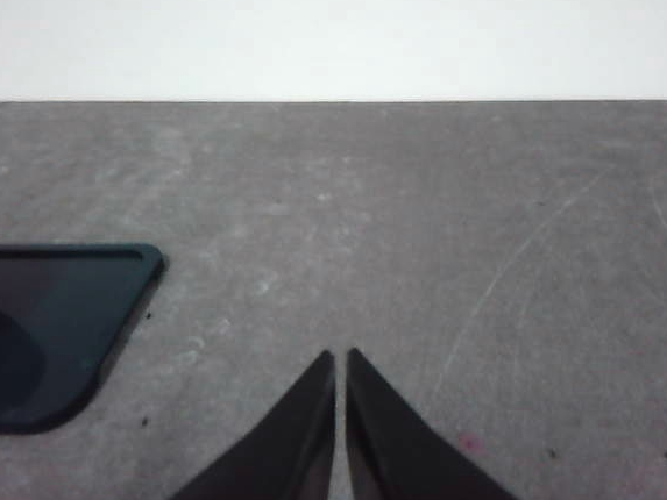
Query: What's the distance to the tray at (38, 326) from the camera position? Give it in m. Answer in a sentence.
Result: In this image, the depth of the tray at (38, 326) is roughly 0.322m.
Query: Need the farther of the spot at pixel (120, 313) and the spot at pixel (356, 107) from the camera. Answer in a sentence.
Result: Of the two, the spot at pixel (120, 313) and the spot at pixel (356, 107), the farther is the spot at pixel (356, 107).
Query: Depth to the spot at pixel (441, 312), please. Give it in m. Answer in a sentence.
Result: The distance between the camera and the spot at pixel (441, 312) comes out to 0.329m.
Query: Work out how far the spot at pixel (149, 34) is from the camera's viewpoint. Give it in m. Answer in a sentence.
Result: From where the picture was taken, the spot at pixel (149, 34) is about 0.664m away.
Query: distance camera the spot at pixel (334, 170)
Give it in m. Answer in a sentence.
Result: In camera coordinates, the spot at pixel (334, 170) has a depth of 0.511m.
Query: Where along the depth axis is the spot at pixel (396, 291), counting from the camera? Give it in m. Answer in a sentence.
Result: The distance from the camera to the spot at pixel (396, 291) is 0.348m.
Query: How far does the camera sit from the spot at pixel (646, 329)? Give it in m. Answer in a sentence.
Result: Measured from the camera, the spot at pixel (646, 329) is 0.312m away.
